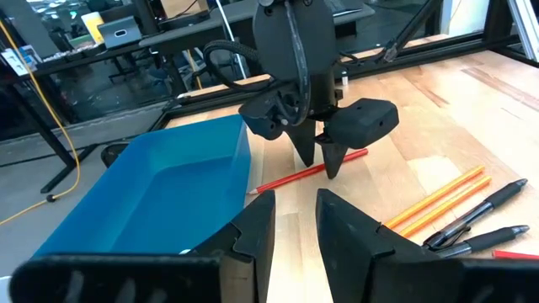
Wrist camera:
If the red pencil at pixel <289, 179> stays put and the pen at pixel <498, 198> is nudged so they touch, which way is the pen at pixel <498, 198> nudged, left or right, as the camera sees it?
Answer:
left
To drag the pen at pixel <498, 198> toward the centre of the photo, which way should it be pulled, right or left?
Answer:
left
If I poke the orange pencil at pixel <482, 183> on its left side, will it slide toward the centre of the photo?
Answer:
no
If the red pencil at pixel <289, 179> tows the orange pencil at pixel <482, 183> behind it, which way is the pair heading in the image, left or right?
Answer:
left
